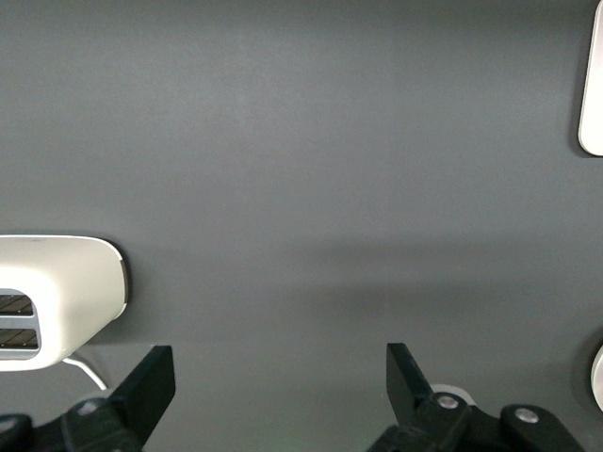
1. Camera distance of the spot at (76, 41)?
50.1 cm
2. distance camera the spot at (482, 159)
53.0 cm
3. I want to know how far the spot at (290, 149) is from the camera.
52.9 cm
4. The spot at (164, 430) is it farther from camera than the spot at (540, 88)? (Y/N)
Y
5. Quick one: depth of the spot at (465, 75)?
50.7 cm
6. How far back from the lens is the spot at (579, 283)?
56.8 cm
